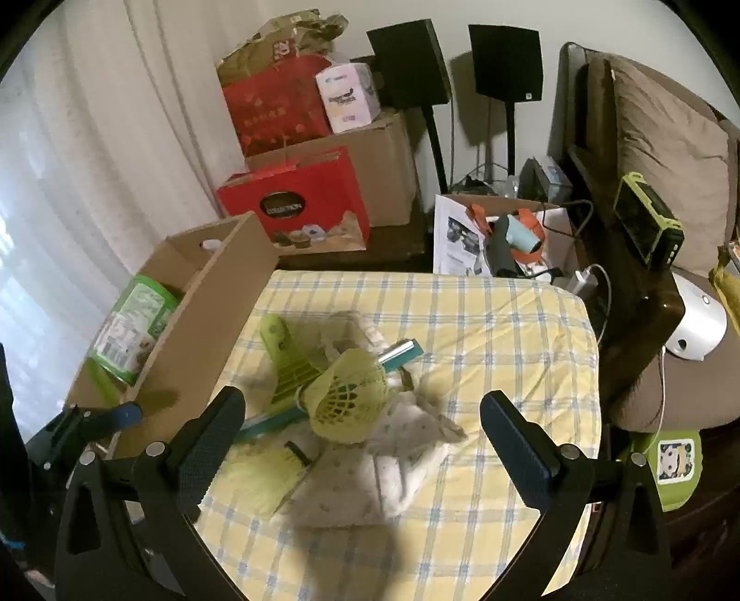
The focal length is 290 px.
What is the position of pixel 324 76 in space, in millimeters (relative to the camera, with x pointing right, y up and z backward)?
(-83, 501, -461)

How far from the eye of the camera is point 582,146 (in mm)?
568

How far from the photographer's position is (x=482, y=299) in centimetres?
28.4

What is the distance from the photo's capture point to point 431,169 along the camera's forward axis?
2.989 ft

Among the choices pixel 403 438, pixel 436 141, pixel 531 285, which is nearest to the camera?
pixel 403 438

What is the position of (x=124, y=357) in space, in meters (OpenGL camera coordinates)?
(-0.307, -0.065, -0.264)

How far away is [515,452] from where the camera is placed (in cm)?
7.2

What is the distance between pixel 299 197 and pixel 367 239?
197 millimetres

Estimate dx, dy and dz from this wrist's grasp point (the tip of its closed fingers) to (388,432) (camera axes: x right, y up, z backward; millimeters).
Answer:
(14, -38, -28)

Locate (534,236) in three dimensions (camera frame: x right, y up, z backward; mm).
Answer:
(369, 152, -519)

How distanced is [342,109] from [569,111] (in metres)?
0.700

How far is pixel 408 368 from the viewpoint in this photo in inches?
10.00

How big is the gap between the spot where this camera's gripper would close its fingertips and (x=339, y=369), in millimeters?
72

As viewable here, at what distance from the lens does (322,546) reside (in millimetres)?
163

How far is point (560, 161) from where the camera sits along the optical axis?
67.4 centimetres

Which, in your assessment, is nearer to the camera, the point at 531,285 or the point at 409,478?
the point at 409,478

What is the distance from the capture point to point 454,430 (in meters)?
0.207

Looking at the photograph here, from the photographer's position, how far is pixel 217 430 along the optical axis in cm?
7.9

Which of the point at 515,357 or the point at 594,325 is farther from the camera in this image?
the point at 594,325

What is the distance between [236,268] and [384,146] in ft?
1.362

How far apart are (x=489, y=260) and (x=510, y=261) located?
5.3 cm

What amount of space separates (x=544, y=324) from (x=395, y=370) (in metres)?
0.159

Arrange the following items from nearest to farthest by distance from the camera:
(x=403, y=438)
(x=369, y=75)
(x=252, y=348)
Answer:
(x=403, y=438)
(x=252, y=348)
(x=369, y=75)

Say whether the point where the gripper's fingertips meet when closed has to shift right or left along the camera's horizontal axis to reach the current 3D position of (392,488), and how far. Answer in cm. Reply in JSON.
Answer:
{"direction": "right", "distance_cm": 2.0}

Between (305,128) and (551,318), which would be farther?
(305,128)

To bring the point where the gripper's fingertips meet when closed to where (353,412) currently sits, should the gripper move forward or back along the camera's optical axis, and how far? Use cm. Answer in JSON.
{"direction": "forward", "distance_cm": 7.3}

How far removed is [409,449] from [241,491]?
173 millimetres
